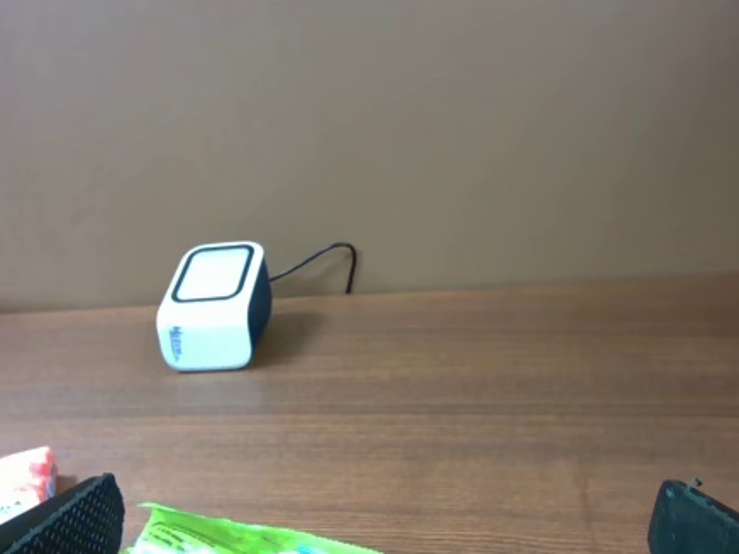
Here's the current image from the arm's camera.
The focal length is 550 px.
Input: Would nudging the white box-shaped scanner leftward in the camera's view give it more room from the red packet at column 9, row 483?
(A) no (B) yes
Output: (A) no
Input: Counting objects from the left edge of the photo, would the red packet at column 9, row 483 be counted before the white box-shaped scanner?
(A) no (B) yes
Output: (B) yes
